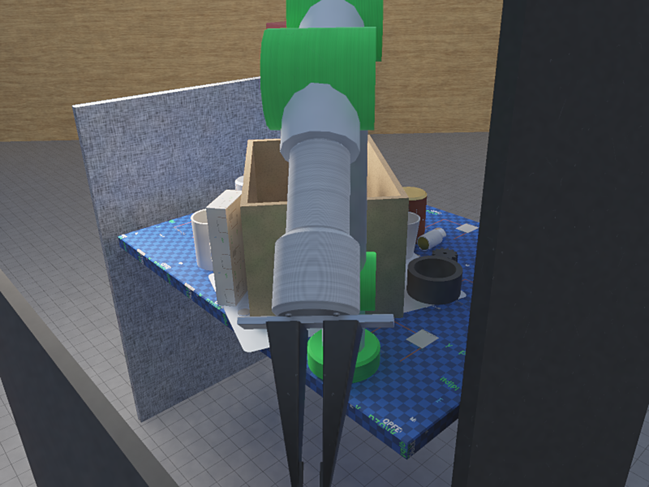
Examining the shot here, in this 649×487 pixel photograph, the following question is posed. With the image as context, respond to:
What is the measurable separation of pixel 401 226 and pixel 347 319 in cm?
51.6

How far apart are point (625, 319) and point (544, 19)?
1.890 feet

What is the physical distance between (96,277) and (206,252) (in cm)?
146.8

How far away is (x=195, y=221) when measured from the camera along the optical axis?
1.148m

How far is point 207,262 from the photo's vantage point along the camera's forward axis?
1133mm

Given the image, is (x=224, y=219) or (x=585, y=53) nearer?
(x=585, y=53)

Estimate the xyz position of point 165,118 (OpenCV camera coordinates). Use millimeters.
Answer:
(-385, -304, 1371)

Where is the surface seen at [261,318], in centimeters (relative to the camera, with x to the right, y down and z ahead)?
(-4.5, 5.4, 40.7)

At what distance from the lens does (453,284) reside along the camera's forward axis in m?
0.996

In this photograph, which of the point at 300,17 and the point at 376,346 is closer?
the point at 300,17

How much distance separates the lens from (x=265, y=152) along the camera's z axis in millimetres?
1202

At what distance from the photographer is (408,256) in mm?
1163

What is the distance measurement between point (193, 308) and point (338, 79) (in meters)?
1.267

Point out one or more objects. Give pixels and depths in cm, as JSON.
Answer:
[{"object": "box", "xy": [227, 247], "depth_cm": 96.2}, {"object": "battery", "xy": [431, 239], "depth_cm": 118.9}]

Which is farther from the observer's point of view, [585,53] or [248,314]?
[248,314]

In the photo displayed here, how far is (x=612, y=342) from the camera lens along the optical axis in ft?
2.783

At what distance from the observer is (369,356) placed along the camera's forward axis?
2.684 feet

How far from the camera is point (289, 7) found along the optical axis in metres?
0.528
